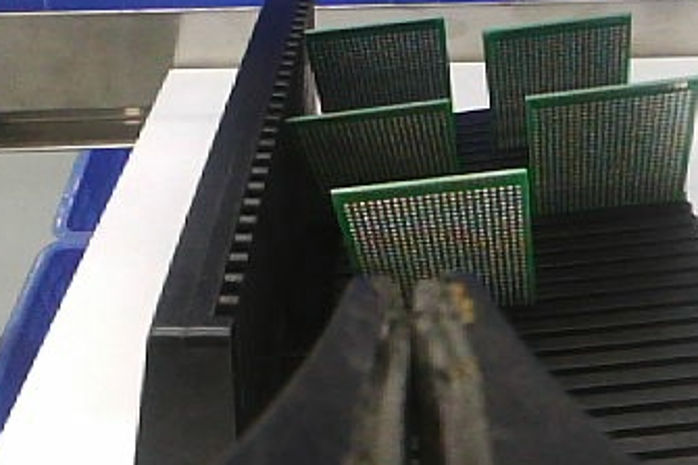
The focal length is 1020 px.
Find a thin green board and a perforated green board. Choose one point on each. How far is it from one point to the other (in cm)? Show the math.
Thin green board: pixel (611, 147), depth ≈ 37.5 cm
Perforated green board: pixel (413, 230), depth ≈ 32.3 cm
Difference across the image ≈ 7.7 cm
Depth difference = 37.5 - 32.3 = 5.2 cm
Total distance = √(difference across the image² + depth difference²) = √(7.7² + 5.2²) = 9.3 cm
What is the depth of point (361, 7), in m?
0.582
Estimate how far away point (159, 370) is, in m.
0.235
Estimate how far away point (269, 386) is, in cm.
28.3
